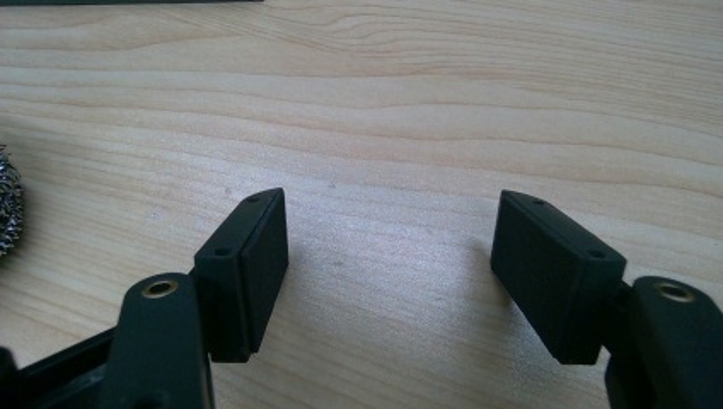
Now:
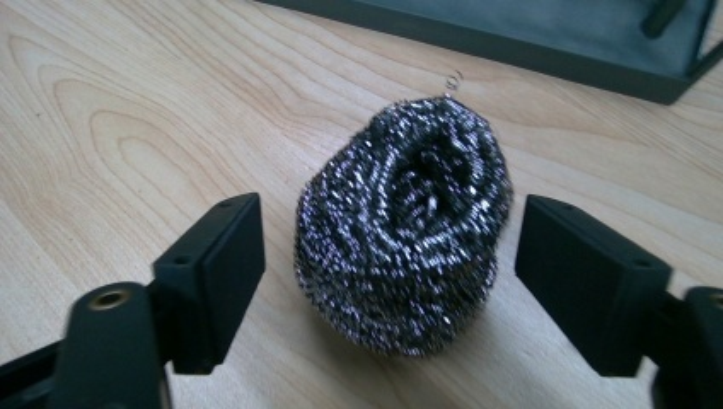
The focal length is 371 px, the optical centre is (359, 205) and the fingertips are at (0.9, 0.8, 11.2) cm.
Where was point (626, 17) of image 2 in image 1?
out of view
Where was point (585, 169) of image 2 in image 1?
[183, 68]
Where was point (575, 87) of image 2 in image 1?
[180, 7]
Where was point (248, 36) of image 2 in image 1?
out of view
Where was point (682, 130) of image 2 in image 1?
[273, 16]
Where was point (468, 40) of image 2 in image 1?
out of view
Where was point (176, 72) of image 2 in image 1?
out of view
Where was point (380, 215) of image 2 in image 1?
out of view
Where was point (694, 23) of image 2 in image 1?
out of view
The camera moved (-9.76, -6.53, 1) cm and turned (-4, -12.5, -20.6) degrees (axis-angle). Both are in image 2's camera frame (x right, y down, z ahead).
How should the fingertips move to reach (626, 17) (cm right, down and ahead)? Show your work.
In image 1: out of view, so can't triangulate
Estimated depth ≈ 14.6 cm
Right of the camera = (x - centre x) × depth / focal length = (626 - 359) × 14.6 / 371 = 10.5 cm
Down from the camera = (y - centre y) × depth / focal length = (17 - 205) × 14.6 / 371 = -7.4 cm
Offset = (right, down, depth) - fingertips = (10.5, -7.4, 14.6) - (0.9, 0.8, 11.2) = (9.6, -8.2, 3.4) cm
Would the fingertips close on that exact spot? no
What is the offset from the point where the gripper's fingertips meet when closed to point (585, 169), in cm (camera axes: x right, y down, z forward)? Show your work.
In image 1: (183, 68)
Lens distortion: small
Without the rotation = (183, 68) rotated by (4, 12.5, 20.6) degrees = (329, 9)
Disparity in x = 329 - 585 = -256 px
Pixels from centre = 329 - 359 = -30 px
Depth = (focal length × move right - pixels from centre × move ahead) / disparity = (371 × (-9.76) - (-30) × 1) / (-256) = (-3620.96 - (-30)) / (-256) = -3590.96 / (-256) = 14.0 cm
Right of the camera = (x - centre x) × depth / focal length = (585 - 359) × 14.0 / 371 = 8.5 cm
Down from the camera = (y - centre y) × depth / focal length = (169 - 205) × 14.0 / 371 = -1.4 cm
Offset = (right, down, depth) - fingertips = (8.5, -1.4, 14.0) - (0.9, 0.8, 11.2) = (7.6, -2.2, 2.8) cm
Would the fingertips close on that exact spot? no
